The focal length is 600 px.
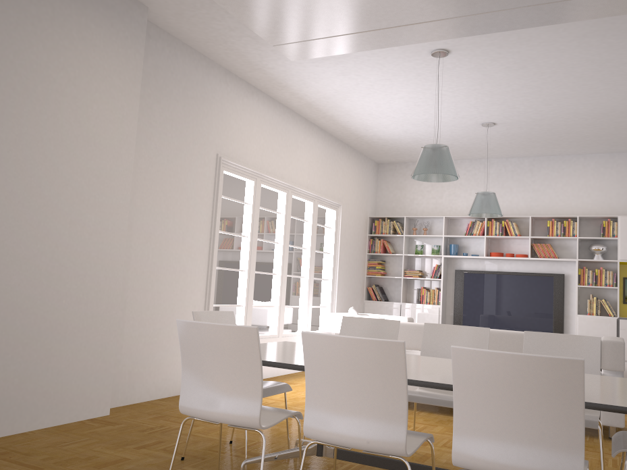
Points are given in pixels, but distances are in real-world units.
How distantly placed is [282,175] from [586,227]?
4.84 m

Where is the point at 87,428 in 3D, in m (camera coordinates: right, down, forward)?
(-1.67, 1.42, 4.40)

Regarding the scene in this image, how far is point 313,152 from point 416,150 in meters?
2.08

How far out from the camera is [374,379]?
251 cm

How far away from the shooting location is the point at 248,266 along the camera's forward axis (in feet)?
23.2

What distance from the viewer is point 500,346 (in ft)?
18.5

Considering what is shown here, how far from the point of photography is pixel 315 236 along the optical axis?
866 centimetres

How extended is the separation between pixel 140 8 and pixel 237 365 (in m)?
3.64

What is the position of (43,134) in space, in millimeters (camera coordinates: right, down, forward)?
(-1947, -723, 4267)

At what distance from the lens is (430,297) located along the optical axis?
32.5 feet

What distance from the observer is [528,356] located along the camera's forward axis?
86.3 inches

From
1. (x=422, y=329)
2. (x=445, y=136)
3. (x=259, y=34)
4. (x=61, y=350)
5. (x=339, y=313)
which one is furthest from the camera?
(x=445, y=136)

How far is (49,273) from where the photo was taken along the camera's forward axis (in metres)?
4.34

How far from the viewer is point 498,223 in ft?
31.3

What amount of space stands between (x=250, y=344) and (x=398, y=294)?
25.7 ft

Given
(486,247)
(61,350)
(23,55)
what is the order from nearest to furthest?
(23,55), (61,350), (486,247)

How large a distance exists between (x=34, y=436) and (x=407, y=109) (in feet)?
18.5

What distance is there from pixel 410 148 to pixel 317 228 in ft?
7.07

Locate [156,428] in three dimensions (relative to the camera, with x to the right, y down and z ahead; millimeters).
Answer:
(-1193, 1466, 4540)

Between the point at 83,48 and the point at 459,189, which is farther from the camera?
the point at 459,189

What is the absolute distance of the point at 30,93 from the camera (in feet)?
13.7

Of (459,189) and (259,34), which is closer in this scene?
(259,34)
